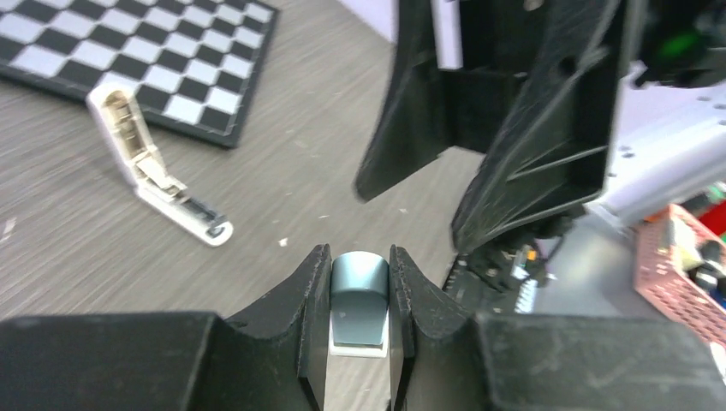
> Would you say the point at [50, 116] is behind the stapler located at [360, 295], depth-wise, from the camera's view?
yes
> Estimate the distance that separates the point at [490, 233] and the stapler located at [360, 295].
2.6 inches
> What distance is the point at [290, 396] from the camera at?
2.6 inches
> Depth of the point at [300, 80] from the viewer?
22.7 inches
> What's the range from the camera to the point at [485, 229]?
6.1 inches
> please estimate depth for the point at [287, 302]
3.3 inches
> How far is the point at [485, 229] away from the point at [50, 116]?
17.7 inches
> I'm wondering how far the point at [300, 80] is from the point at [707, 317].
31.5 inches
